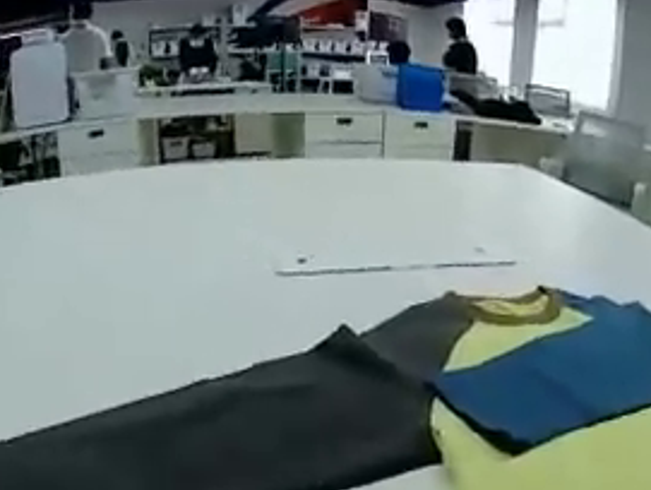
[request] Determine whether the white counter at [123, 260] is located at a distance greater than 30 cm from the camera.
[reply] Yes.
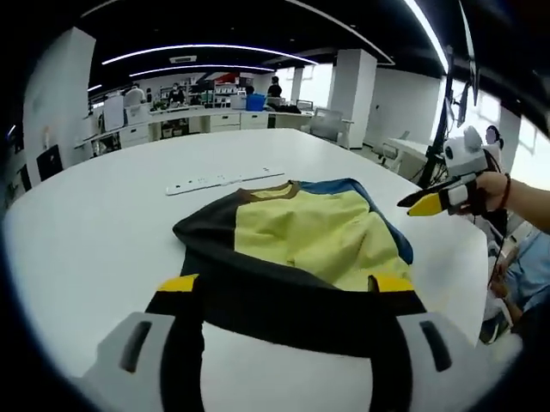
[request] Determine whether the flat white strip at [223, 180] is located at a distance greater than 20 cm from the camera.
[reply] Yes.
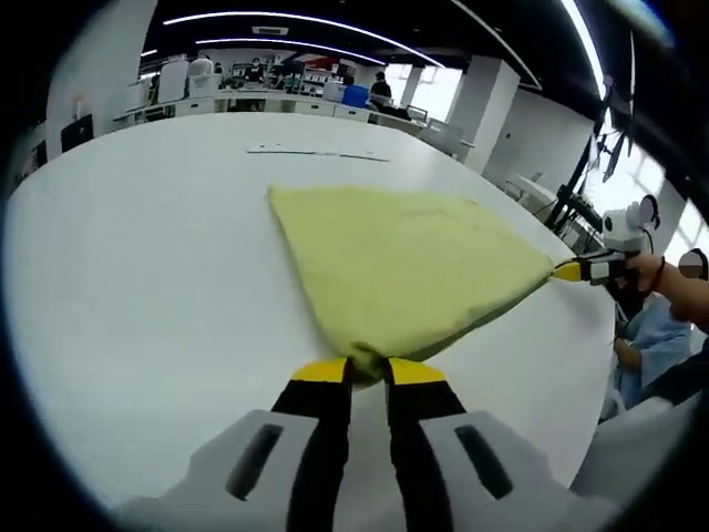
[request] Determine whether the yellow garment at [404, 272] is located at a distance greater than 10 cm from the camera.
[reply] Yes.
